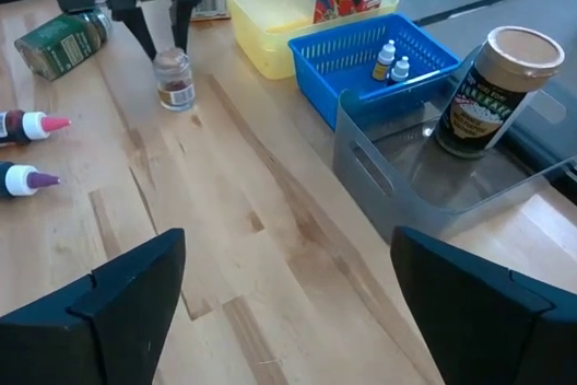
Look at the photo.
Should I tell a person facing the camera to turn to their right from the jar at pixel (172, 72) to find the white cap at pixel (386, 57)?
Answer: no
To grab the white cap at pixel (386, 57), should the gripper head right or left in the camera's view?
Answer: right
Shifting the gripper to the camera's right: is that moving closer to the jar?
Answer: no
